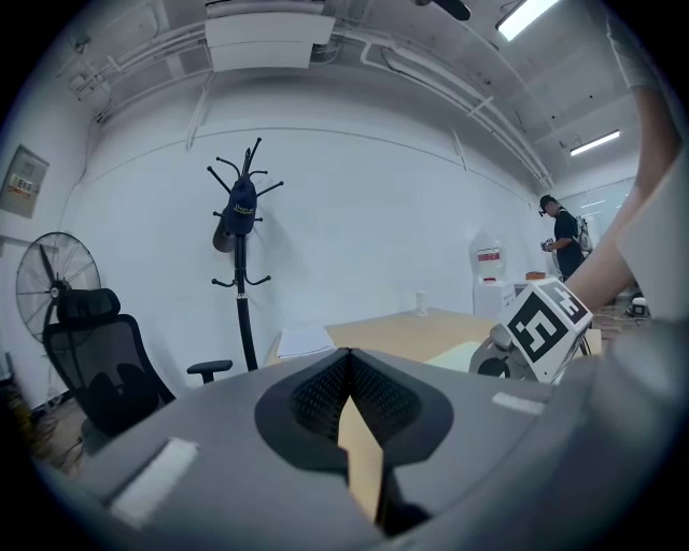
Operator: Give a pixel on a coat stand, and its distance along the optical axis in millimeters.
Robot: <239, 246>, 629 mm
